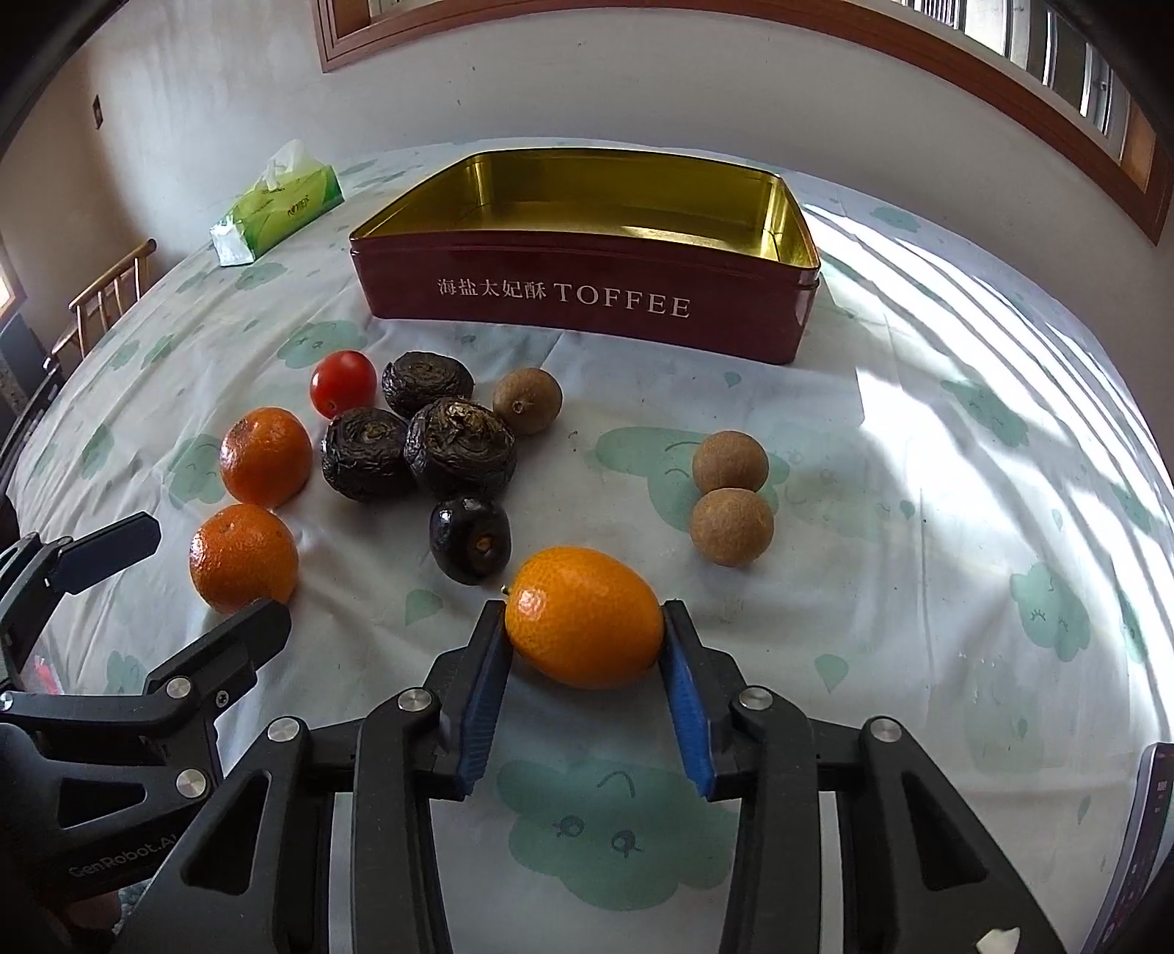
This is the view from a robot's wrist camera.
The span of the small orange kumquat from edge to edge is 4.0 cm.
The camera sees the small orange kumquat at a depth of 9.8 cm.
